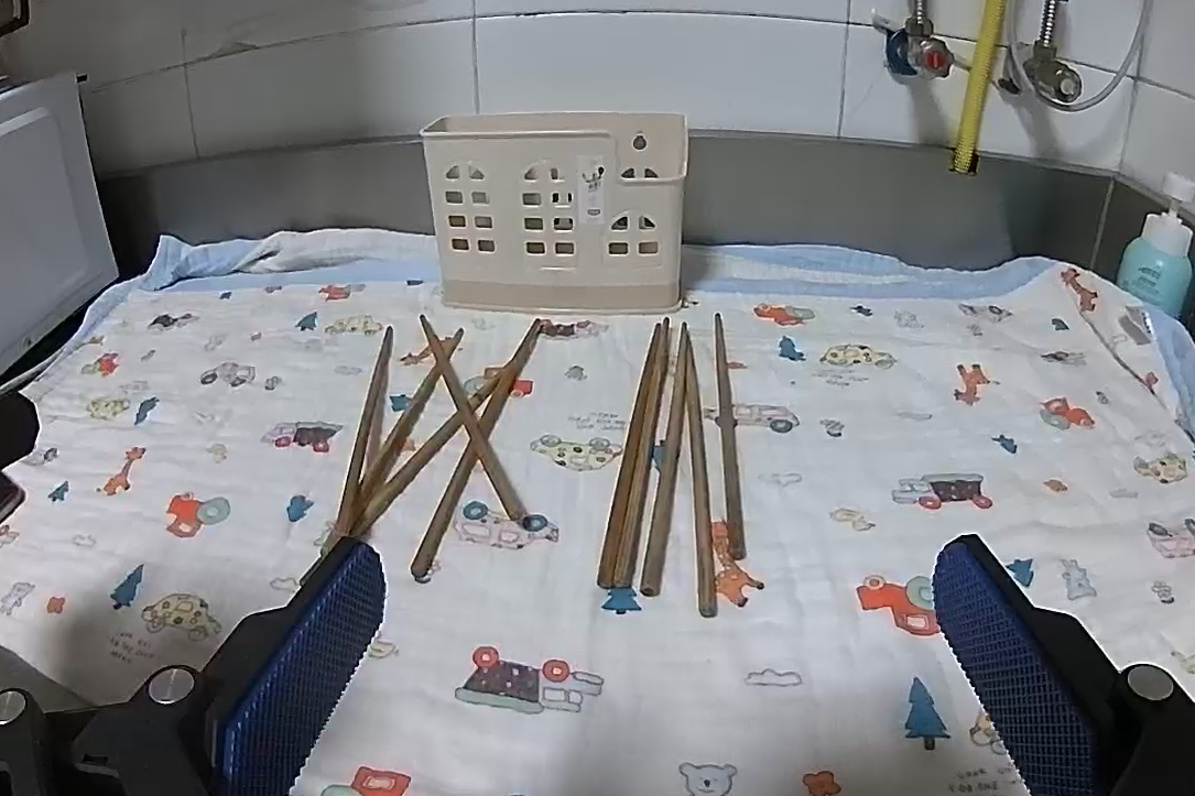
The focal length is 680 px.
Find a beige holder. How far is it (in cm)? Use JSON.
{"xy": [553, 207], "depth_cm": 47.9}
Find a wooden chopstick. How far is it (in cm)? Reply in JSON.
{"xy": [503, 381], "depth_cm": 42.7}
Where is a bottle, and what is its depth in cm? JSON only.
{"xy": [1152, 266], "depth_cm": 45.1}
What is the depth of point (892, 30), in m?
0.533
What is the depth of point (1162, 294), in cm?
44.8
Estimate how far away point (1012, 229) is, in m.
0.603
